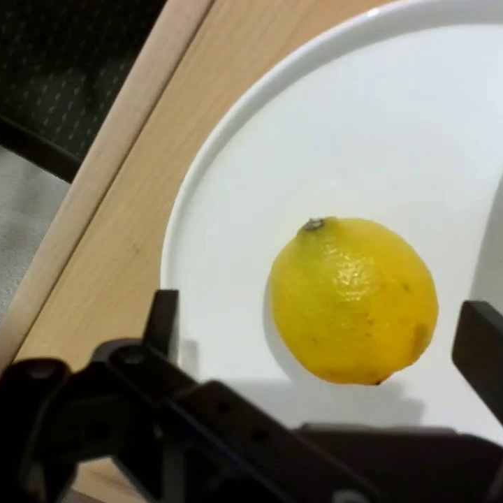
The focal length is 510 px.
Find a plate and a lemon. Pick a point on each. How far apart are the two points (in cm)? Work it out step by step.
Plate: at (377, 131), depth ≈ 22.4 cm
Lemon: at (352, 285), depth ≈ 19.2 cm
Difference across the image ≈ 6.8 cm
Depth difference = 22.4 - 19.2 = 3.2 cm
Straight-line distance = √(difference across the image² + depth difference²) = √(6.8² + 3.2²) = 7.5 cm
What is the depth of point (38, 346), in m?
0.287
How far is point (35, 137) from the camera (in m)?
0.984
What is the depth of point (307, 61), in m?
0.205
